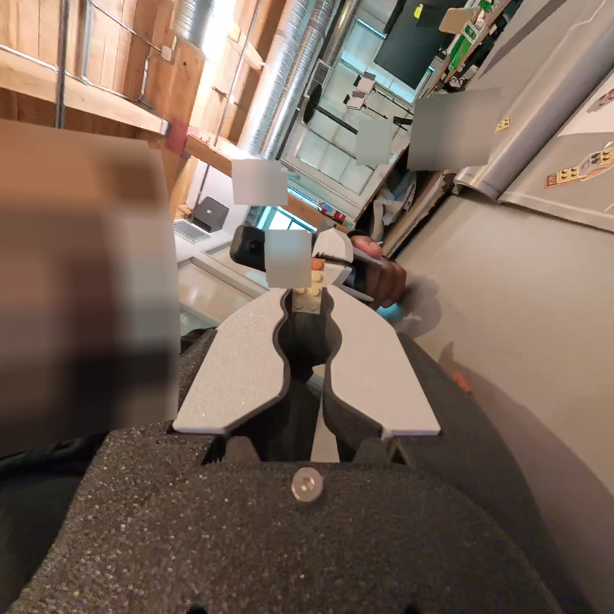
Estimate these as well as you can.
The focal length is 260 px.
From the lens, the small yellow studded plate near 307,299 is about 140 millimetres away.
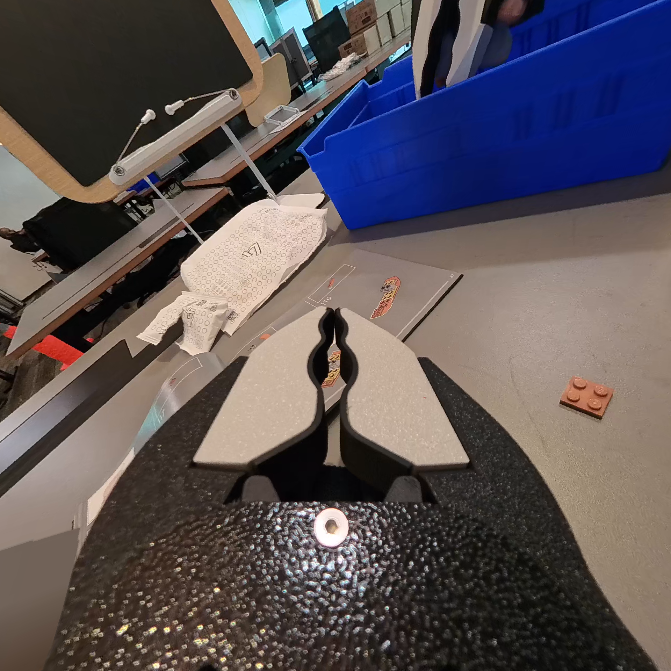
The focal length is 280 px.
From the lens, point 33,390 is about 2741 millimetres away.
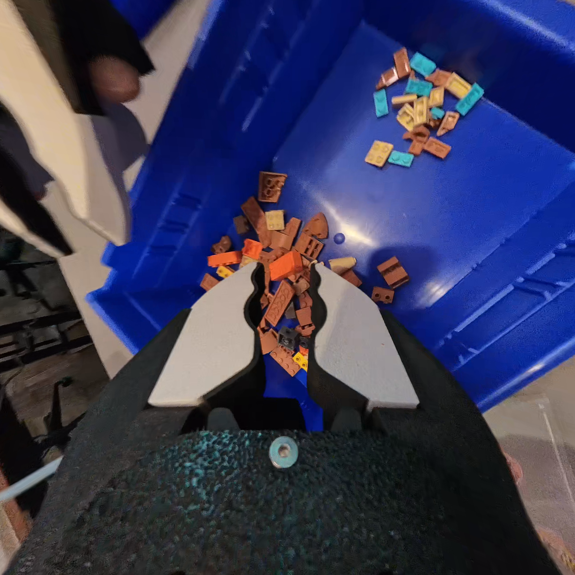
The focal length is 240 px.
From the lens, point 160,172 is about 151 millimetres away.
